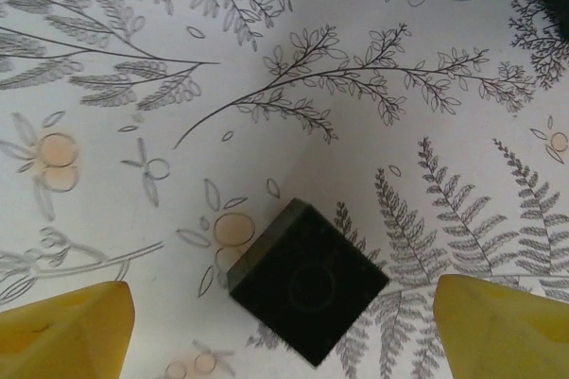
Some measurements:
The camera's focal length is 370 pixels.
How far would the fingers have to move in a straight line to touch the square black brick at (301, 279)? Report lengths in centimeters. From the fingertips, the distance to the square black brick at (301, 279) comes to 0.7 cm.
